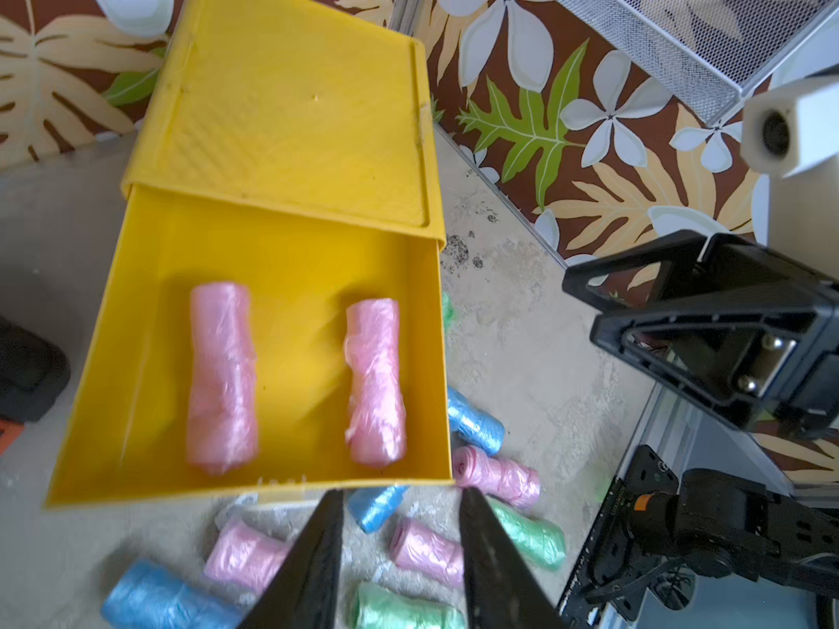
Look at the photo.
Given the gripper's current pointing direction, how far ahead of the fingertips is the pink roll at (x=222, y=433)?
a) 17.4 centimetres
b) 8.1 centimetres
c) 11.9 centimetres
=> b) 8.1 centimetres
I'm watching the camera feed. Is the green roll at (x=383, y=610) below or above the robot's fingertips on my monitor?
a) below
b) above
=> a) below
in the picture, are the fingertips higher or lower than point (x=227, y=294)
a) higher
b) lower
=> b) lower
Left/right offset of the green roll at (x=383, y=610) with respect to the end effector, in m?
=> 0.019 metres left.
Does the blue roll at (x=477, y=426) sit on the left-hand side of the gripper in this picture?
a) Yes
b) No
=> b) No
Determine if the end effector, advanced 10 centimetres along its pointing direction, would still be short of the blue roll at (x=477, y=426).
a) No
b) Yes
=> b) Yes
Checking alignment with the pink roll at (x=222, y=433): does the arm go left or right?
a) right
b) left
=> b) left
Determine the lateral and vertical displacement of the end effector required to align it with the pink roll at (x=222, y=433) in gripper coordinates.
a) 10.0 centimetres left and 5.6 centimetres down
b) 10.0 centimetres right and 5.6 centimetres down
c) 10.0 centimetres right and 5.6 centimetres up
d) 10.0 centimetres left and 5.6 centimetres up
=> a) 10.0 centimetres left and 5.6 centimetres down
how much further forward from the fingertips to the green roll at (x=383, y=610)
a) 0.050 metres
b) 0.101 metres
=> b) 0.101 metres
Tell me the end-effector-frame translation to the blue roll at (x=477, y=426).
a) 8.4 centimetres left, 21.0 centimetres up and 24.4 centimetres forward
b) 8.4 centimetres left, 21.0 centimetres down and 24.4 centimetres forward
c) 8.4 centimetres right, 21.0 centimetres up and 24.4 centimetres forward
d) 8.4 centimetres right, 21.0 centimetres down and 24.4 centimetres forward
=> d) 8.4 centimetres right, 21.0 centimetres down and 24.4 centimetres forward
